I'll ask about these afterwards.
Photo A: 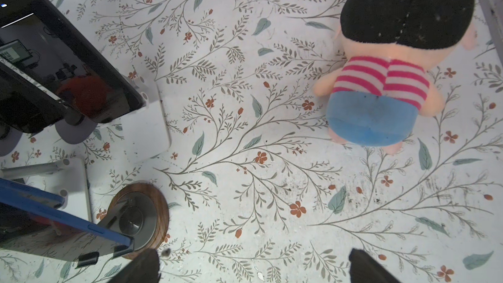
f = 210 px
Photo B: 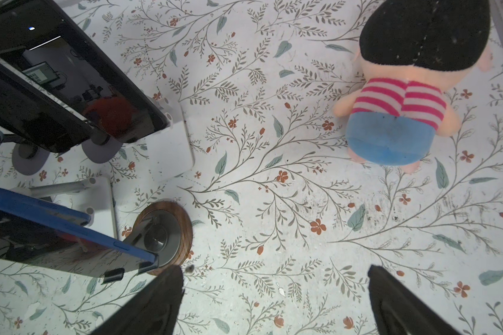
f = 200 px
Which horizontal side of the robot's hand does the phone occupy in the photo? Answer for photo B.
left

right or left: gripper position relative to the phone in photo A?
right

